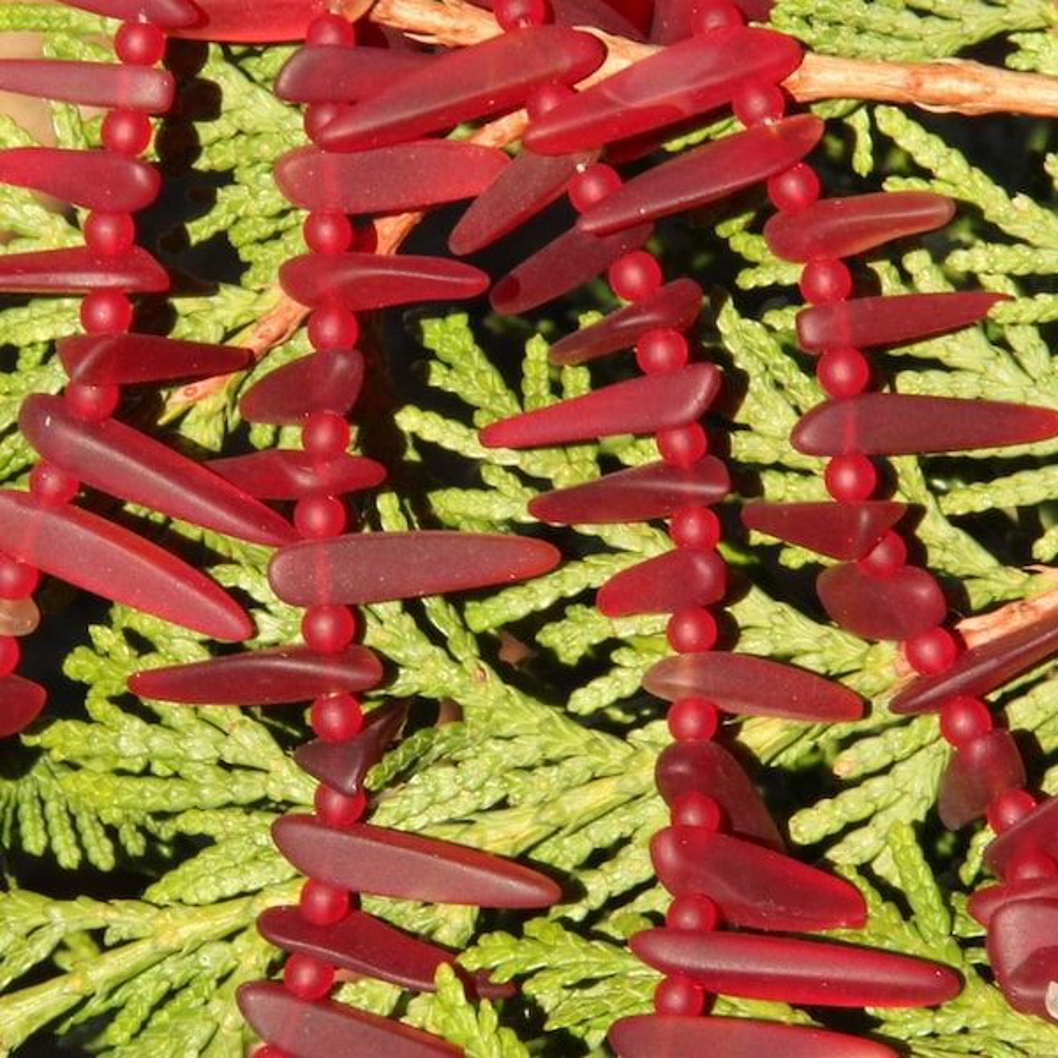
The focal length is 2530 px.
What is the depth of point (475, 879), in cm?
20.7
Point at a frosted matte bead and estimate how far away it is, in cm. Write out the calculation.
Location: (794, 968)
Edge pixels: (632, 947), (960, 986)
Size in the image = sqrt((960 - 632)**2 + (986 - 947)**2) = 330 px
Actual size ~ 2.6 cm
Distance from the camera = focal length * actual size / size in the image = 2530 * 2.6 / 330 = 19.9 cm
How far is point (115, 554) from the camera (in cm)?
21.0
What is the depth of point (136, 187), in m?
0.21
